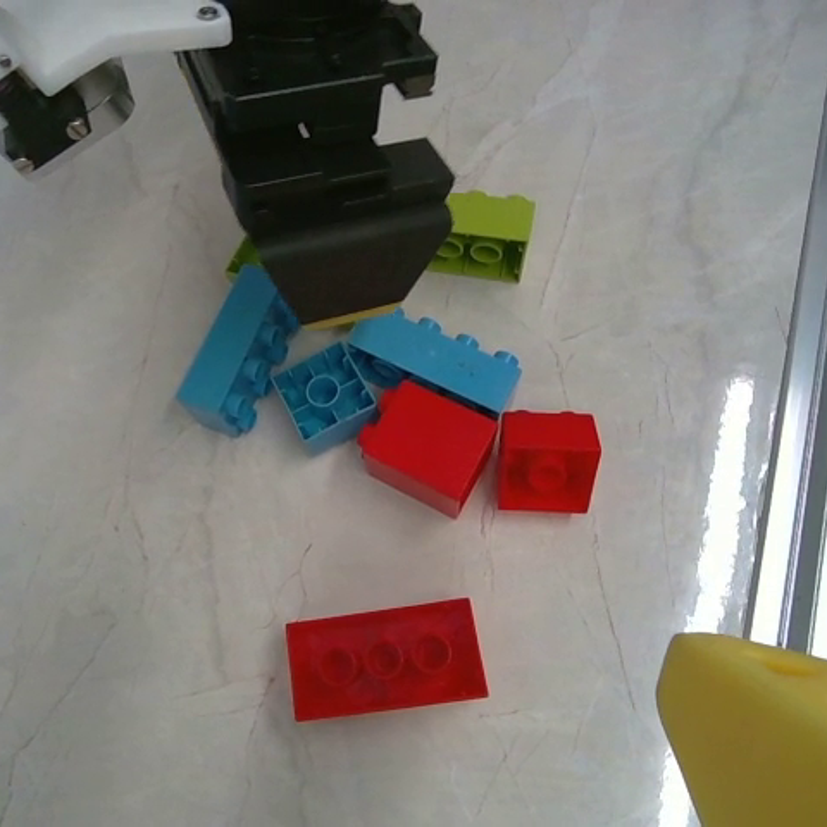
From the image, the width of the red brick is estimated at 3.1 centimeters.
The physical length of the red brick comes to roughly 6.4 centimeters.
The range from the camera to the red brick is 22.5 centimeters.
